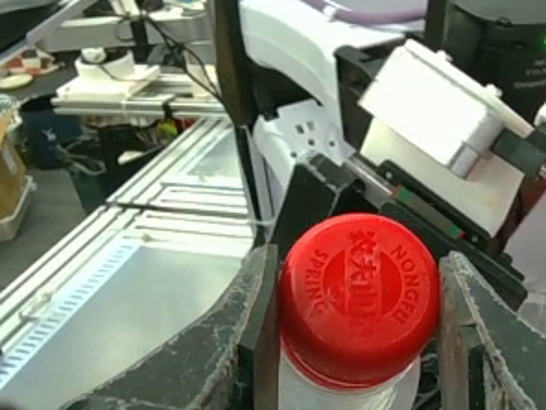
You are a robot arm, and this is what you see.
Tell me by how much the spot at pixel (96,17) is farther from the camera than the spot at pixel (452,89).
[A] 65.7 cm [B] 39.3 cm [C] 109.8 cm [D] 23.5 cm
Answer: A
Tell me by how much the spot at pixel (50,167) is farther from the camera than the spot at pixel (251,120).
[A] 169.0 cm [B] 256.5 cm
Answer: B
Tell me by how much the spot at pixel (203,120) is farther from the camera than the spot at pixel (139,37).
[A] 86.7 cm [B] 51.9 cm
Answer: B
Looking at this photo, what's the depth of the spot at pixel (122,126)?
[A] 407.8 cm [B] 229.7 cm
Answer: B
If you measured straight from the spot at pixel (50,167) to the spot at pixel (139,37) with a ruler, what would you get?
[A] 116.1 cm [B] 244.0 cm [C] 512.8 cm
Answer: B
